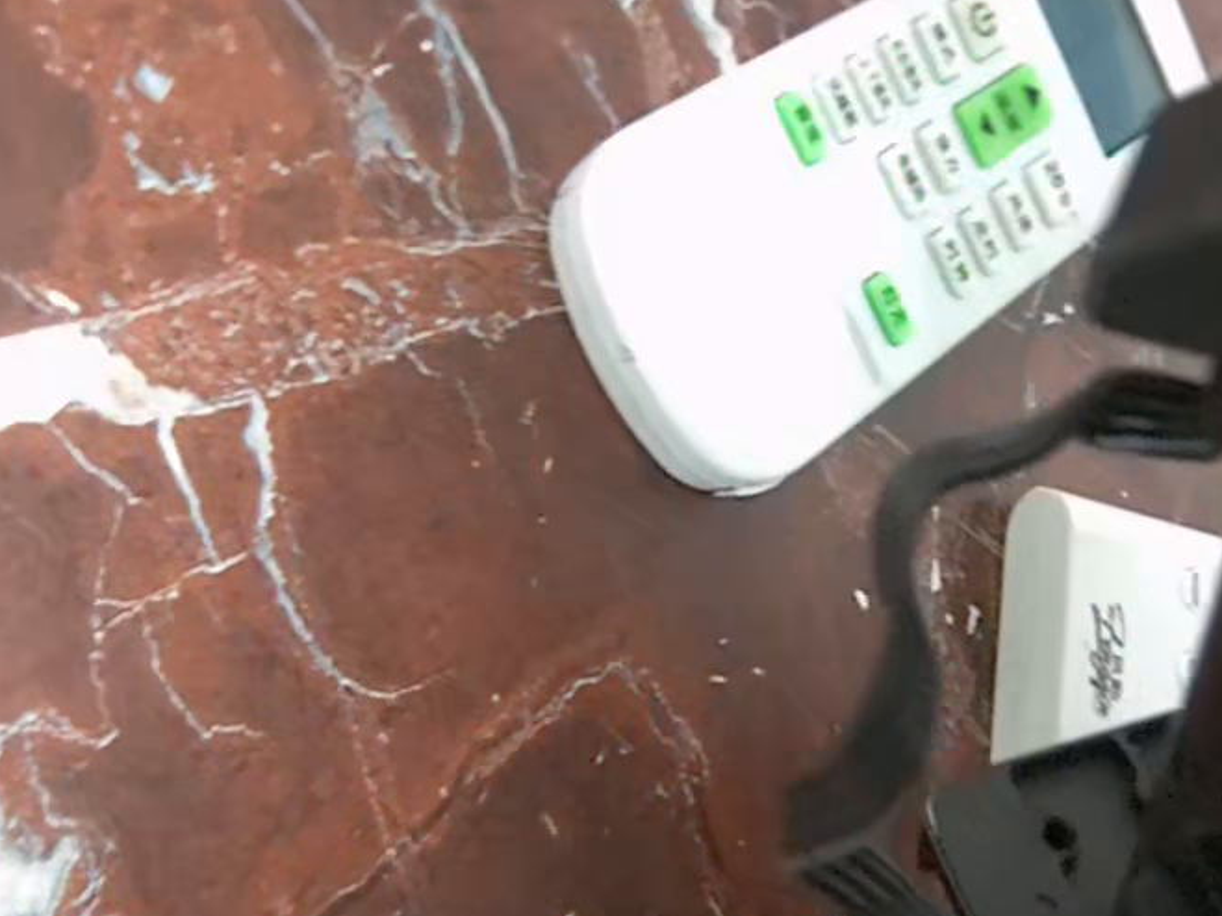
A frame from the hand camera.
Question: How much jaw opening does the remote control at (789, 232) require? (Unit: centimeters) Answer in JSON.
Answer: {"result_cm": 5.4}

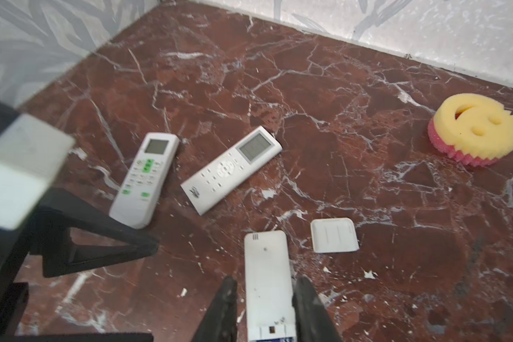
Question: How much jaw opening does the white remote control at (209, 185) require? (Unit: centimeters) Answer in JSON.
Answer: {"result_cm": 5.4}

